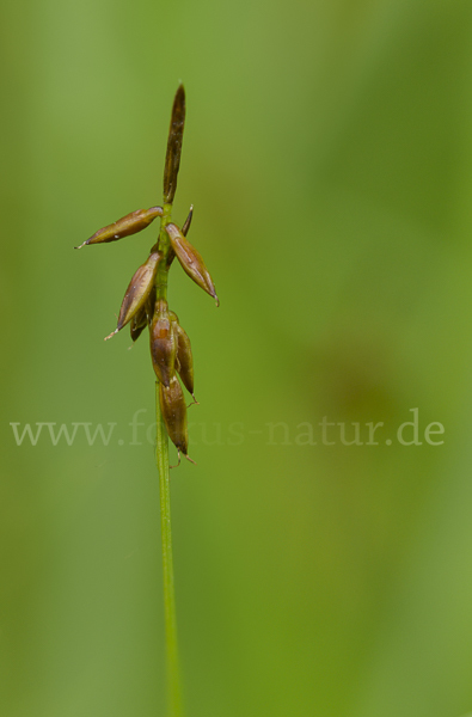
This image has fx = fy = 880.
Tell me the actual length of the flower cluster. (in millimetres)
21 millimeters
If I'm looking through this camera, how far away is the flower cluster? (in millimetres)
50 millimeters
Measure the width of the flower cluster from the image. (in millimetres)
8 millimeters
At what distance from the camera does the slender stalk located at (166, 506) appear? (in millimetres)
47 millimeters
